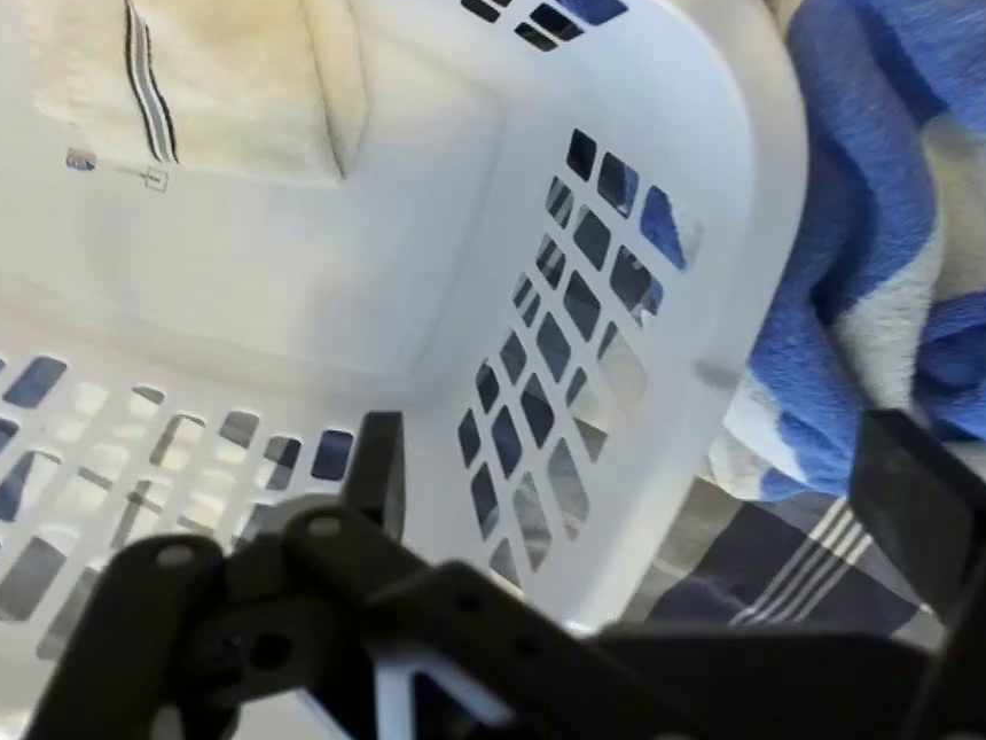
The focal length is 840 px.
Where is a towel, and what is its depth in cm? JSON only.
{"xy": [166, 9], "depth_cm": 45.0}
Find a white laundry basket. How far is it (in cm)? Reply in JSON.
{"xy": [456, 294], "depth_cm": 56.1}
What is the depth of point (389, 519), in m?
0.131
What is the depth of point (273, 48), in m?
0.468
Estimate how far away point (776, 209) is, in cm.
28.5
